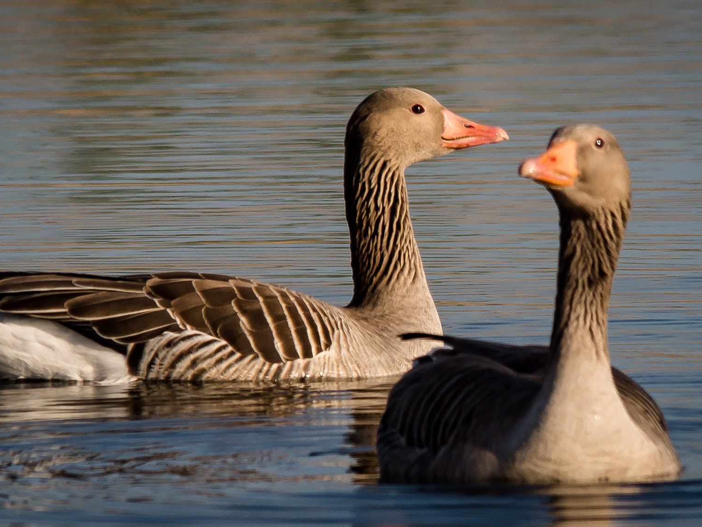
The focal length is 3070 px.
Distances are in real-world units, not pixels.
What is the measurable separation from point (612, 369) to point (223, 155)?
26.2m

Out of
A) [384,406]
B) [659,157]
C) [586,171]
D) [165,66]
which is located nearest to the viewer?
[586,171]

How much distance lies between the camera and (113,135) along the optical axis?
48.1 meters

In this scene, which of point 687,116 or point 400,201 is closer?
point 400,201

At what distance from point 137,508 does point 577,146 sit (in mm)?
2853

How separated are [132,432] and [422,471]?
11.7 ft

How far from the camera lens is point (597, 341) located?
1484 centimetres

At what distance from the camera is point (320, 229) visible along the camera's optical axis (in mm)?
33186

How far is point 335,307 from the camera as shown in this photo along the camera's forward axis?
2348 centimetres

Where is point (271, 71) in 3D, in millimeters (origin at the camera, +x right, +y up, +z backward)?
(-1613, 3874, -62025)

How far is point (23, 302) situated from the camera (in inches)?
872

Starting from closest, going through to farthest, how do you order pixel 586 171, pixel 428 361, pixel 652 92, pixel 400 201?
pixel 586 171 < pixel 428 361 < pixel 400 201 < pixel 652 92

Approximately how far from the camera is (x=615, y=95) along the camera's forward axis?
51083 millimetres

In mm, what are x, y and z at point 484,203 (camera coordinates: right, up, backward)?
(1550, 694, -35601)

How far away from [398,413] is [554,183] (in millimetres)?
2619

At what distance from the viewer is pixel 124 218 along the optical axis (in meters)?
35.0

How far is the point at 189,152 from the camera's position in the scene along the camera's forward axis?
43.6 metres

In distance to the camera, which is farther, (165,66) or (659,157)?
(165,66)

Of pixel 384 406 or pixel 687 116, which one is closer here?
pixel 384 406

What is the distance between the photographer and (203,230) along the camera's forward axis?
33181 millimetres

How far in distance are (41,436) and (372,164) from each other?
6.92 meters

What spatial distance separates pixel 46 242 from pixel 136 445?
1425cm

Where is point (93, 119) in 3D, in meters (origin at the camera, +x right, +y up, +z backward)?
(-4.36, 2.44, -51.98)
